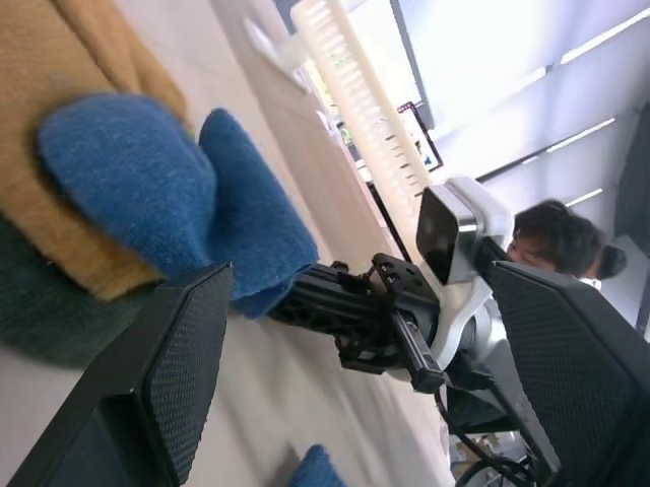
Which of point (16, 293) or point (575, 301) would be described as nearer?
point (575, 301)

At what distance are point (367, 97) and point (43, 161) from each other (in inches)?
11.48

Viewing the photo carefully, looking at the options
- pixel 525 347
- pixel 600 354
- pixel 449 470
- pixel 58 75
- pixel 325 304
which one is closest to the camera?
pixel 600 354

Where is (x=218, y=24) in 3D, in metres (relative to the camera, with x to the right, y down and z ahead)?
(-0.096, -0.200, 0.353)

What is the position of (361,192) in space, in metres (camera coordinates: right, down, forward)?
(0.052, -0.083, 0.603)

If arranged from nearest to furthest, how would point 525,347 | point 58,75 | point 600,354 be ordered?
point 600,354 < point 525,347 < point 58,75

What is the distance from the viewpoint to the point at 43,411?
94 millimetres

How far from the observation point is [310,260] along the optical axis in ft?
0.48

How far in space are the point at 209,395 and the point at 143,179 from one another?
0.193 feet

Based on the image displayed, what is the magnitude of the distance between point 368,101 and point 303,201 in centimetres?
10.4

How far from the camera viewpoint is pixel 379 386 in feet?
0.97

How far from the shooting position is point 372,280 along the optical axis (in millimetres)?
215

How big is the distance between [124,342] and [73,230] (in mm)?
49

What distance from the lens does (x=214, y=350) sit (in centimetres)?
8.7

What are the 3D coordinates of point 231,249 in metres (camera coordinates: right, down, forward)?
(-0.033, 0.001, 0.137)

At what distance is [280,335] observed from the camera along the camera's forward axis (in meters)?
0.21

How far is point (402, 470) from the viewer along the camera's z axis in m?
0.26

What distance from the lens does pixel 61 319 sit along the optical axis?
4.03 inches

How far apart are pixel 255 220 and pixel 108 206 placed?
0.05 m

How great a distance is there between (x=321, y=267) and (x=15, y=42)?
0.15 metres

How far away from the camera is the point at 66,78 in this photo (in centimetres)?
11.7

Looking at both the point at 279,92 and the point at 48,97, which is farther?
the point at 279,92

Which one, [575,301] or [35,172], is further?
[35,172]
